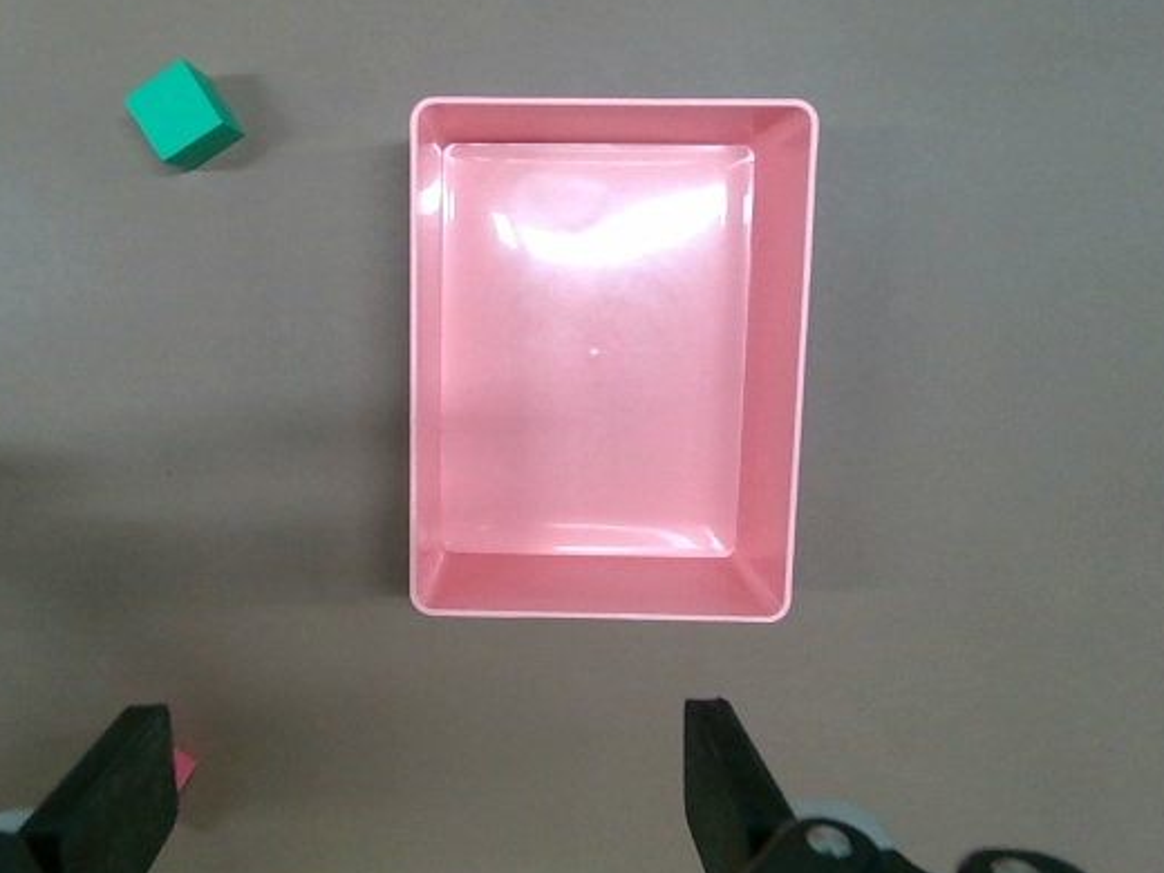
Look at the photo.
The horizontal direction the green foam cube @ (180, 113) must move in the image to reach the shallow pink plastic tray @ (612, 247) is right.
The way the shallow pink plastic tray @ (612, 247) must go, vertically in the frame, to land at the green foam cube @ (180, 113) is up.
